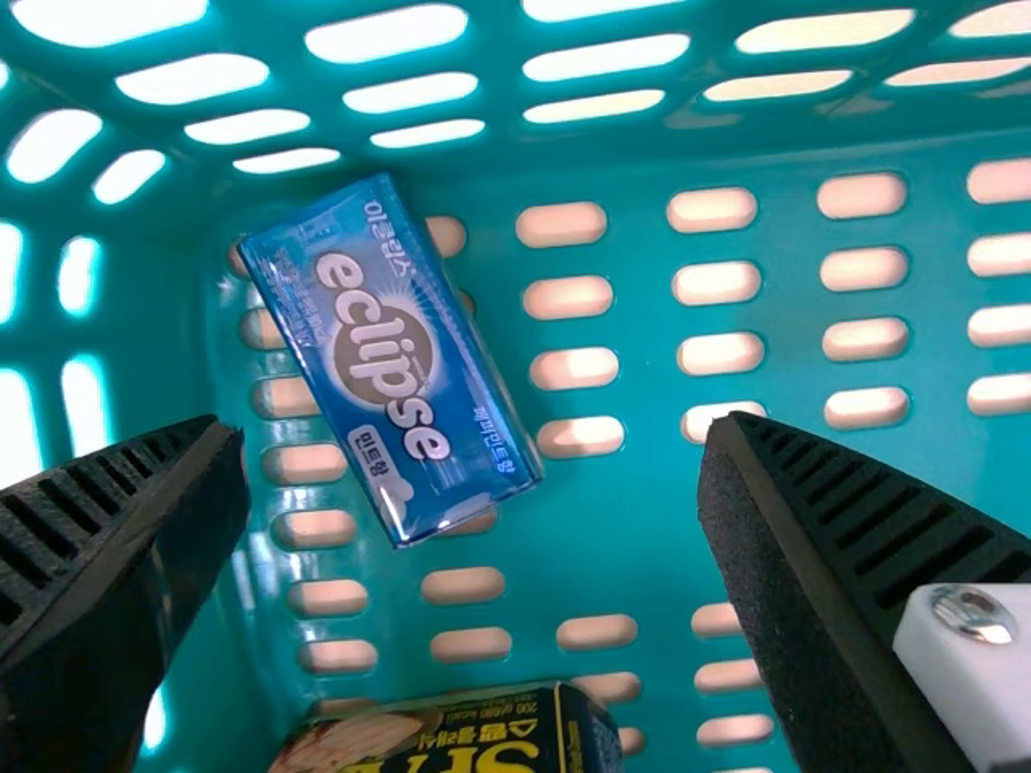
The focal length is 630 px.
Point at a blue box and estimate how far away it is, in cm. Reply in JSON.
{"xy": [371, 318], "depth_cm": 13.9}
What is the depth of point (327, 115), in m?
0.118
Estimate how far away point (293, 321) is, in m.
0.139
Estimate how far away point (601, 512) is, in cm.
16.4
